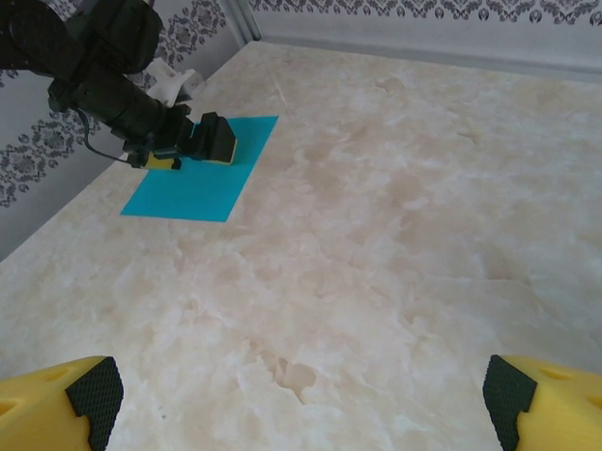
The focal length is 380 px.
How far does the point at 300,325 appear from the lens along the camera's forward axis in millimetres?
350

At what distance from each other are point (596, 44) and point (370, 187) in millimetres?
292

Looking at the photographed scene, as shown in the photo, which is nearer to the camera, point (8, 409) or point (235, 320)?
point (8, 409)

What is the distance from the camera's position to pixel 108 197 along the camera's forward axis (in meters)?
0.595

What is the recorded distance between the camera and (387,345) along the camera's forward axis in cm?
31.2

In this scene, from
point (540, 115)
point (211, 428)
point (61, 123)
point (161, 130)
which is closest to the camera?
point (211, 428)

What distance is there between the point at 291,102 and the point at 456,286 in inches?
14.93

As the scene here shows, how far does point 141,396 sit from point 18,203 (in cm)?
45.0

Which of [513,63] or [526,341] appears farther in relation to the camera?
[513,63]

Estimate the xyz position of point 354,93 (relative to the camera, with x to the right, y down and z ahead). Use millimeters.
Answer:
(75, -187, 538)

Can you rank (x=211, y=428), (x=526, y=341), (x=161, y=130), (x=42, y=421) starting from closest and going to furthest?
1. (x=42, y=421)
2. (x=526, y=341)
3. (x=211, y=428)
4. (x=161, y=130)

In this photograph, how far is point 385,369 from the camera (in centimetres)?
30.2

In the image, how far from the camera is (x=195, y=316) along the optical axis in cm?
39.8

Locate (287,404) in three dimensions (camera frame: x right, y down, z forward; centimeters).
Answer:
(-1.1, 14.8, 31.1)

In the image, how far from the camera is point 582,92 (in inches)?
15.80

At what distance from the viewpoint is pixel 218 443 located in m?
0.310

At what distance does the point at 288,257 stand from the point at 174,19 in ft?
1.800

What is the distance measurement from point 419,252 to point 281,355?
0.158 metres

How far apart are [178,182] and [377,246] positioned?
12.71 inches

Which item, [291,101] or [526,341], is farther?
[291,101]

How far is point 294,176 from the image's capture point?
0.477 m

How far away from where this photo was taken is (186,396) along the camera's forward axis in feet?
1.134

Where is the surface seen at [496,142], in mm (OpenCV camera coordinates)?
(206, -88, 400)
